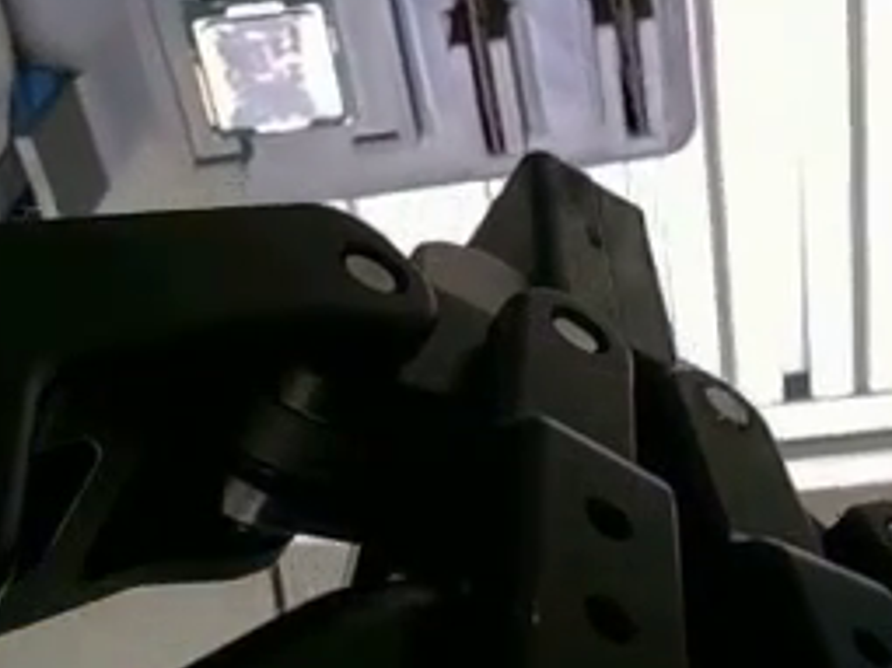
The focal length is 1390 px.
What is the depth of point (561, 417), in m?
0.106
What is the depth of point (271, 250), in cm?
10.9
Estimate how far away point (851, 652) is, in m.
0.089
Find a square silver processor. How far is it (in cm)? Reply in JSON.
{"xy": [267, 50], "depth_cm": 34.5}
